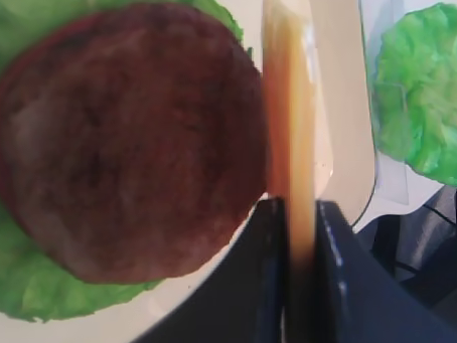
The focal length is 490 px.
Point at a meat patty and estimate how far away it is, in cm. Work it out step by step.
Position in the image: (124, 128)
Edges: (18, 222), (253, 65)
Apparent size = √((253 − 18)² + (222 − 65)²) = 283 px
Real size ≈ 8.3 cm
Distance from the camera = focal length × real size / apparent size = 490 × 8.3 / 283 = 14.4 cm
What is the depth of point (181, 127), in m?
0.154
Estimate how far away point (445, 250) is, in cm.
48.3
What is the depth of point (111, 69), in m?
0.136
